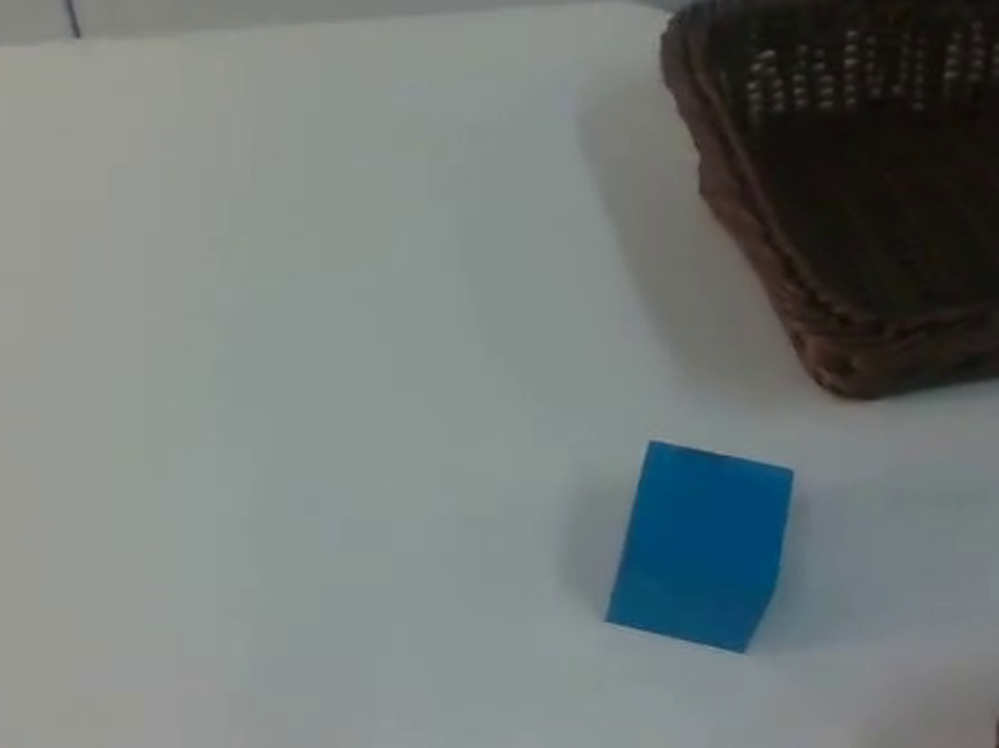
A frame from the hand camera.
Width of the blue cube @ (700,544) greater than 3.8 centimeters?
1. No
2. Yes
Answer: 2
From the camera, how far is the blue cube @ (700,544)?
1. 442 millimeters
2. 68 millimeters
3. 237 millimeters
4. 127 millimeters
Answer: 1
